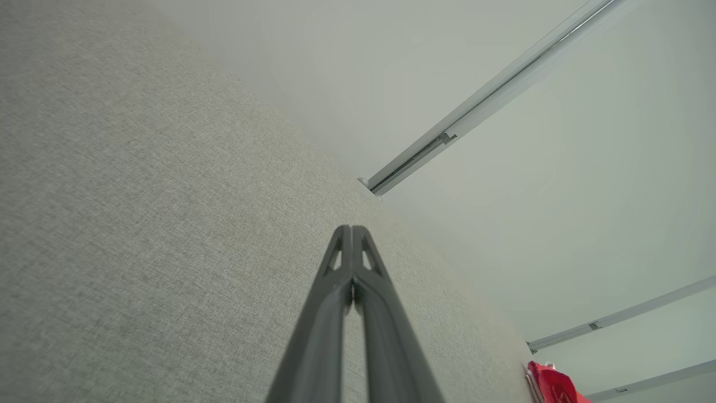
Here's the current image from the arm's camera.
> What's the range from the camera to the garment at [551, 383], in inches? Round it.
About 18 inches
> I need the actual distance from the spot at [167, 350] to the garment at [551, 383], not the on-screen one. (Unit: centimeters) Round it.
About 59 centimeters
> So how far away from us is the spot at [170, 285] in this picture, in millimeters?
About 159 millimeters
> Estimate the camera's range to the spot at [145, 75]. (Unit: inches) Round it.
About 9 inches
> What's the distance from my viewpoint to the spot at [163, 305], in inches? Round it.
About 6 inches
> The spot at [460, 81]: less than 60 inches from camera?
Yes
